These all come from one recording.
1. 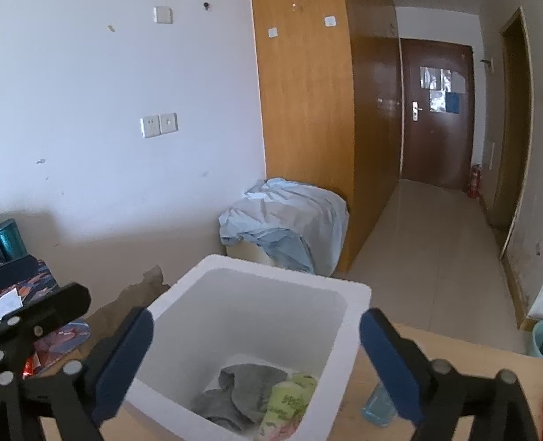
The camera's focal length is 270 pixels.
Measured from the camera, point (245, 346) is 0.301 m away.
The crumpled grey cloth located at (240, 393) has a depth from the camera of 0.242 m.
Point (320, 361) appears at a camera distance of 0.259 m.
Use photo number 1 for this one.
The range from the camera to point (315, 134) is 1.485 m.
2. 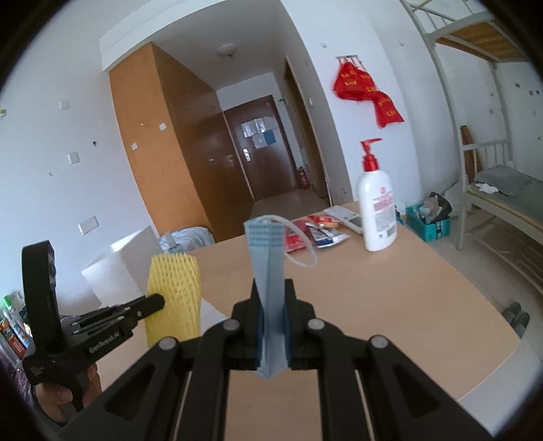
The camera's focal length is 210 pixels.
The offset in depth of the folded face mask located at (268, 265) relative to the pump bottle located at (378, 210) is -0.234 m.
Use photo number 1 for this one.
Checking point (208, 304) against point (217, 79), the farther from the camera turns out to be point (217, 79).
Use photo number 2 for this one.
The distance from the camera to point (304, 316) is 0.080 m.
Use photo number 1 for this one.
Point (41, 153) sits 0.642 m from the camera.
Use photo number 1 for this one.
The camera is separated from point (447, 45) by 2.425 m.
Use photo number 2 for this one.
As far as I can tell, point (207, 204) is 1.887 m from the camera.
